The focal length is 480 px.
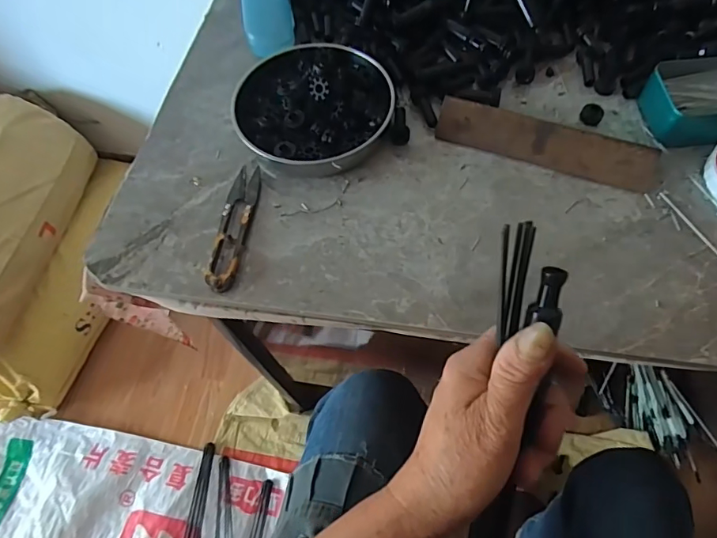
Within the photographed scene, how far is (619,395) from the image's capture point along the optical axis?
1029 millimetres

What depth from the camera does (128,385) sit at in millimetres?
1177

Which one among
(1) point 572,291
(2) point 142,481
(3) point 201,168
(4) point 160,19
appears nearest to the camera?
(1) point 572,291

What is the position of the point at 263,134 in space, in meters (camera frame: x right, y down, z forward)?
(-0.081, -0.116, 0.422)

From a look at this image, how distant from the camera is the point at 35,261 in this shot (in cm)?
105.1

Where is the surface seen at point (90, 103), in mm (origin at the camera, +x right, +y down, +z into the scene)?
(-677, -421, 1262)

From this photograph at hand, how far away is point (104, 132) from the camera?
4.236ft

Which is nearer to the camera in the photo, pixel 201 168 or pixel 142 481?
pixel 201 168

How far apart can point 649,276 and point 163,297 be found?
1.226 ft

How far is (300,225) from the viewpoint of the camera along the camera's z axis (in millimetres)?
398

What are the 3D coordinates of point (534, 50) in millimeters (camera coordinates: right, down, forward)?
(176, -217, 468)

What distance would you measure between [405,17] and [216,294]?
12.66 inches

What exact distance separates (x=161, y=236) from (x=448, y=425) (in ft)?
0.927

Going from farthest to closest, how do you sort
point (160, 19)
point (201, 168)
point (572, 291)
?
1. point (160, 19)
2. point (201, 168)
3. point (572, 291)

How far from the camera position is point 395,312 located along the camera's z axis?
0.355 meters

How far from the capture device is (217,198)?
1.369ft

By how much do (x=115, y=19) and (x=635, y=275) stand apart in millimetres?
1417

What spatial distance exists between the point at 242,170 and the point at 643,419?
100.7 cm

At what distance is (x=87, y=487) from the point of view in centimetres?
106.0

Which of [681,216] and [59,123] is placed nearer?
[681,216]

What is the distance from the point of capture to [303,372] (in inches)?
44.36

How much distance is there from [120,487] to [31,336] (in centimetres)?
37.1

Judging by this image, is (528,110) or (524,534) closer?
(528,110)
